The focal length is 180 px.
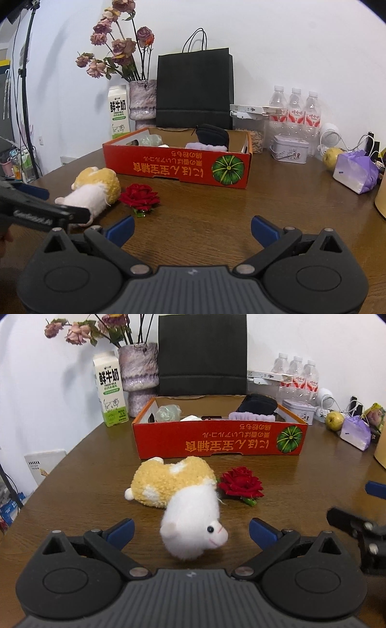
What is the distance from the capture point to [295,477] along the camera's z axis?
0.892 feet

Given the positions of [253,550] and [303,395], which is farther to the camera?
[303,395]

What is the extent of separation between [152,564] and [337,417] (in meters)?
0.64

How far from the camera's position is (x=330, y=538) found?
0.241ft

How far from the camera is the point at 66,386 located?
0.57 meters

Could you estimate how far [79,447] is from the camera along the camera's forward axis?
399mm

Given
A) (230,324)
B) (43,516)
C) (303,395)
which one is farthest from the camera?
(303,395)

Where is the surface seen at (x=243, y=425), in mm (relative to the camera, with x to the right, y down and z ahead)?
(87, -84, 289)

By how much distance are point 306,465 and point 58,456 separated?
1050 mm

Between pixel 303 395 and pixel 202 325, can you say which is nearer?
pixel 202 325

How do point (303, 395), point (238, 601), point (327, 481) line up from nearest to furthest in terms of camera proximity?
point (238, 601)
point (327, 481)
point (303, 395)

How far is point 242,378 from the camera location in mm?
450

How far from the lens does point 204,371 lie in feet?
1.49

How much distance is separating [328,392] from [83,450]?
0.83 meters

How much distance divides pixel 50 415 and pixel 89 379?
0.30 m

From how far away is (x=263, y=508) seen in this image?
222 millimetres

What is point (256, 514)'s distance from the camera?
215 millimetres

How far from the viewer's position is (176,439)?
30.3 cm

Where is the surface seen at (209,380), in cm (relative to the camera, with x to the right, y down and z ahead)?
(5.2, -27.1, 46.6)

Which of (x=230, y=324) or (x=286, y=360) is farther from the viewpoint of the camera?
(x=286, y=360)

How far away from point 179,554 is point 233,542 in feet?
0.21

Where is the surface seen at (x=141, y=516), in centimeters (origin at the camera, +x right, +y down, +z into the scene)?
(-6.4, 5.2, 21.9)
